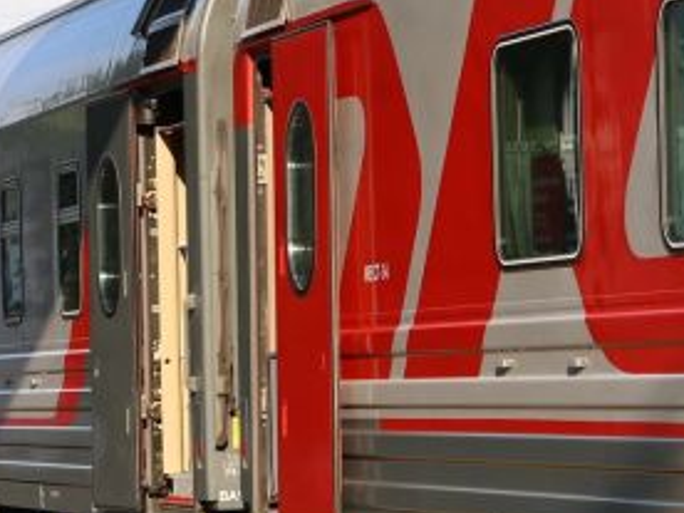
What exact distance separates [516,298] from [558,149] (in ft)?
1.84

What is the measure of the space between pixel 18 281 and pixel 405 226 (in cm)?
582

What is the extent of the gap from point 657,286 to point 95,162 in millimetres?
6203

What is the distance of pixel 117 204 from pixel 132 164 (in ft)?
1.10

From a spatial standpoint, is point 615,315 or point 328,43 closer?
point 615,315

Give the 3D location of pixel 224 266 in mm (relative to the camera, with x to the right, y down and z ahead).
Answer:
(-531, 45, 12353)

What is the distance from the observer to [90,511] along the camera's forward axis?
46.3ft

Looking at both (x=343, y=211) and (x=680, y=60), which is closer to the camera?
(x=680, y=60)

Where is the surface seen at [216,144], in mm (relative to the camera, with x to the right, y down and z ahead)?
(-564, -503, 12347)

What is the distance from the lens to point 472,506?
9668 millimetres

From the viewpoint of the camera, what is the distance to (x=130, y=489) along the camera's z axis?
13.4 metres

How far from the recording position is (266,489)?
38.5 feet

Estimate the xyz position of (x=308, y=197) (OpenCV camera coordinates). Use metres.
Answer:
(-0.14, -0.25, 11.30)

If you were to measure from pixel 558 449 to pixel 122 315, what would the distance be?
4.95 m

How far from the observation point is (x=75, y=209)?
14616 mm

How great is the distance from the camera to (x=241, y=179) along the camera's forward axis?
39.3ft

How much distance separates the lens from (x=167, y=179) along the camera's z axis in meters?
13.3

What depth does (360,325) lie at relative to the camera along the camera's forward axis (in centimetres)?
1062

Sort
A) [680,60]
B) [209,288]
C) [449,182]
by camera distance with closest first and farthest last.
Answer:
1. [680,60]
2. [449,182]
3. [209,288]

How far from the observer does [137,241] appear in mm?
13359

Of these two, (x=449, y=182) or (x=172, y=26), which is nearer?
(x=449, y=182)

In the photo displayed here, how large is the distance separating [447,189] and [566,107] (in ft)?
2.97

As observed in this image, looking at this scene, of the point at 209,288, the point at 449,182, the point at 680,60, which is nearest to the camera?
the point at 680,60
